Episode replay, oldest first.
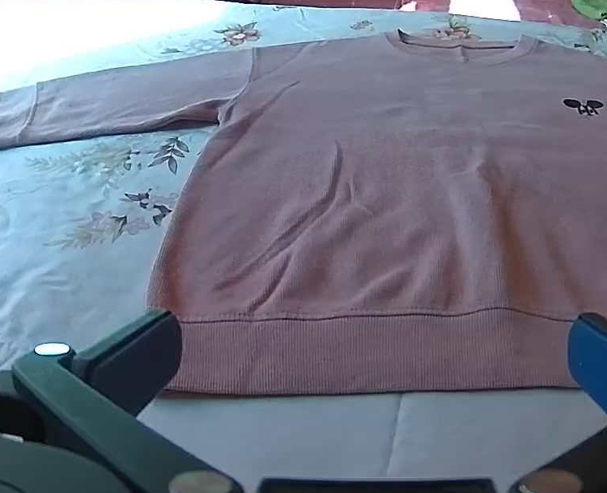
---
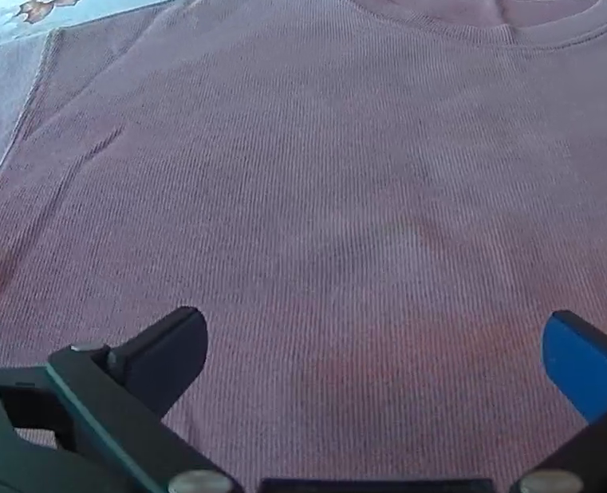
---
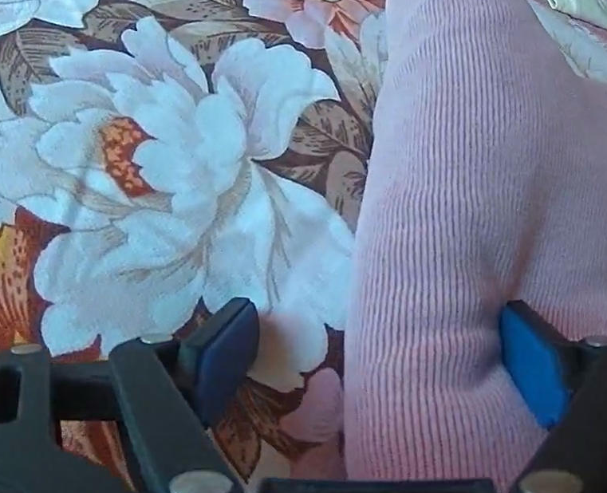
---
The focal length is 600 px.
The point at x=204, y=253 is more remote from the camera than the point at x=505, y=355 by 1.2 in.
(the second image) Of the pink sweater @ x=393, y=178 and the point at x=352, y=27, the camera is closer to the pink sweater @ x=393, y=178.
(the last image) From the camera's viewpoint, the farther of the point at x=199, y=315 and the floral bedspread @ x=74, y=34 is the floral bedspread @ x=74, y=34.
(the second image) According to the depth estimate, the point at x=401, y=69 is 10.7 in from the camera.
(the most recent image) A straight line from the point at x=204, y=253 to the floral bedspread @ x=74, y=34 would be 3.8 in long.
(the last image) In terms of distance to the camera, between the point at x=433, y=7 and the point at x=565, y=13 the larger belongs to the point at x=565, y=13.
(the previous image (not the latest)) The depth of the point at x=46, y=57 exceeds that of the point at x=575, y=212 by 3.6 in.
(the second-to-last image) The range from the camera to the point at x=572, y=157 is 8.9 in.
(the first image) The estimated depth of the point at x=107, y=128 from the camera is 22.7 in.
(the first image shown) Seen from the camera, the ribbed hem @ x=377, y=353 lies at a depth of 13.2 in.
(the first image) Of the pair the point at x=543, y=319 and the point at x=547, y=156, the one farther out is the point at x=547, y=156.
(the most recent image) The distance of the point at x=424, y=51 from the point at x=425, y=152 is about 1.6 in.
